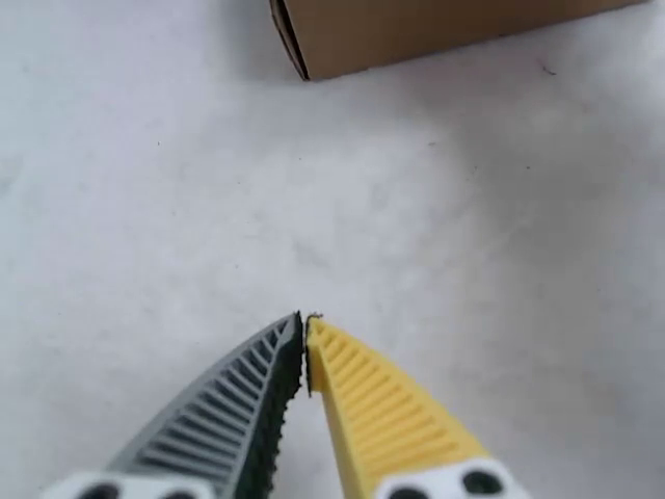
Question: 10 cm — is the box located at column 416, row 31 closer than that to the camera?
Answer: No

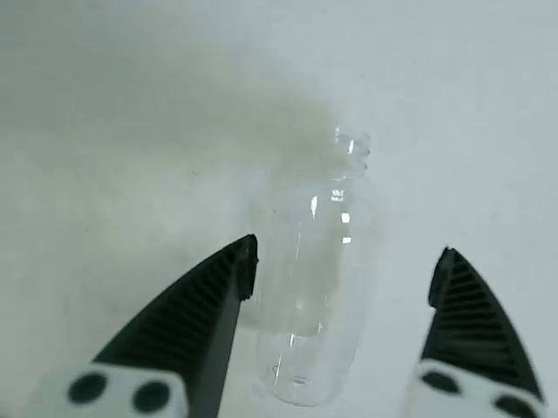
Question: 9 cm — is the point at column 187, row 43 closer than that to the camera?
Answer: No

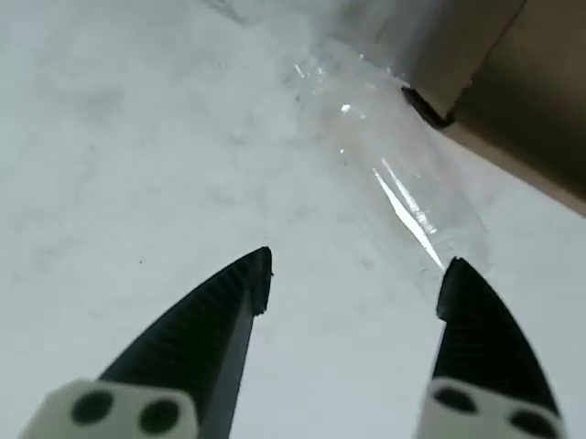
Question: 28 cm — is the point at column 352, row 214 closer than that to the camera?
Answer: Yes

